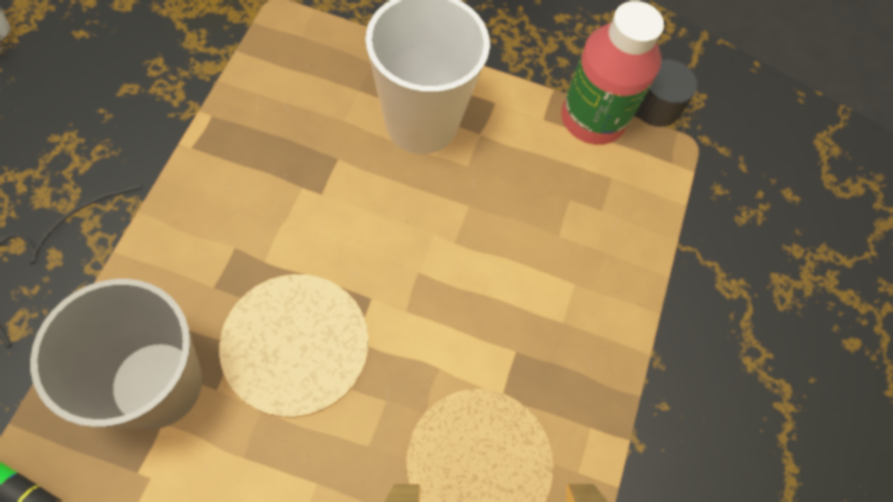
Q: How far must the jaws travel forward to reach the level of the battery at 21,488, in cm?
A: The battery at 21,488 is 20.7 cm ahead.
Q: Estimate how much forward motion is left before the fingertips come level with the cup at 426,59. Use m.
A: Around 0.373 m forward.
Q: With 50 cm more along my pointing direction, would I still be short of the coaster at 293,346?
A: no
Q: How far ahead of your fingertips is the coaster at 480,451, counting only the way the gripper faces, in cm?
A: The coaster at 480,451 is 24.8 cm ahead.
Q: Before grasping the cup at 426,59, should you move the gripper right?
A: no
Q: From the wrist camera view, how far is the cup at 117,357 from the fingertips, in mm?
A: roughly 337 mm
